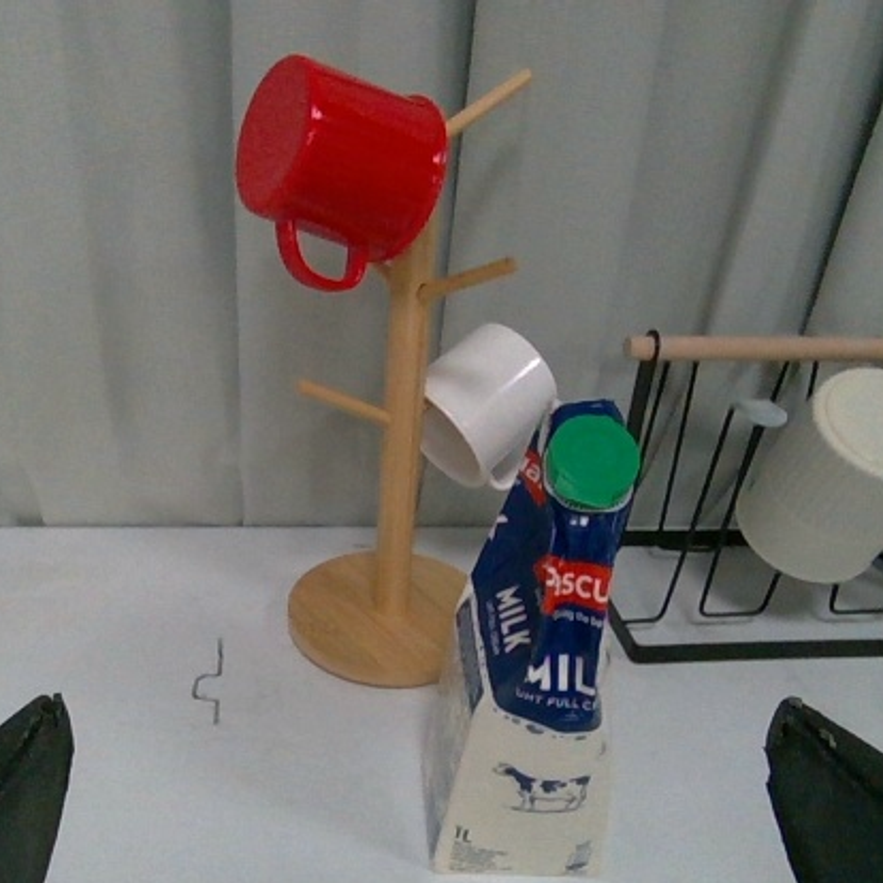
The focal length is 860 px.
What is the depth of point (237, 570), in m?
0.579
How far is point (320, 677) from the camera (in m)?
0.488
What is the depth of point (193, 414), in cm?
55.4
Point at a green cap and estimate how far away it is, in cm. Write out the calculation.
Pixel: (593, 453)
Endpoints: (547, 461), (638, 461)
Apparent size = 638 - 547 = 91 px
Physical size ≈ 2.9 cm
Depth = focal length · physical size / apparent size = 860 · 2.9 / 91 = 27.4 cm
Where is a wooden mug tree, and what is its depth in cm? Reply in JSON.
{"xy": [372, 613], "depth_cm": 51.7}
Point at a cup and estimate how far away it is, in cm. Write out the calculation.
Pixel: (342, 158)
Endpoints: (299, 280), (366, 84)
Apparent size = √((366 - 299)² + (280 - 84)²) = 207 px
Physical size ≈ 8.2 cm
Depth = focal length · physical size / apparent size = 860 · 8.2 / 207 = 34.1 cm
